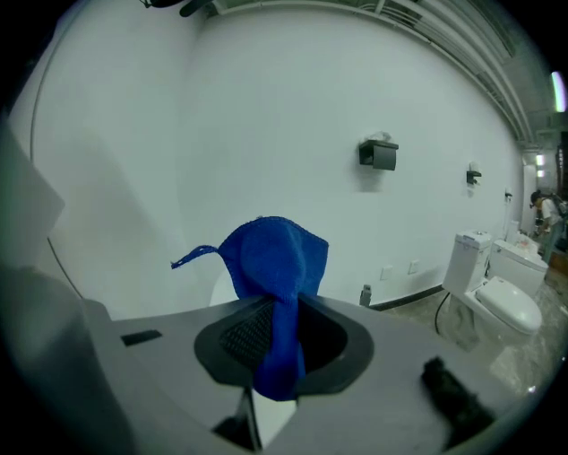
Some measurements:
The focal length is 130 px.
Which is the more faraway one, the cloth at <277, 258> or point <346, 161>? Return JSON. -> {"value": "point <346, 161>"}
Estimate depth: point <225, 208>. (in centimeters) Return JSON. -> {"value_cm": 70.0}
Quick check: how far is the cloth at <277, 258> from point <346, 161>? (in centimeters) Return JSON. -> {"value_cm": 69.6}
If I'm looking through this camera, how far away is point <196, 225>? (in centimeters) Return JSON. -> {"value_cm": 73.2}
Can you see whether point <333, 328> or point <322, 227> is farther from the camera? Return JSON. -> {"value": "point <322, 227>"}
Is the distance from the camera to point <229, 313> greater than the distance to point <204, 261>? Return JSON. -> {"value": false}
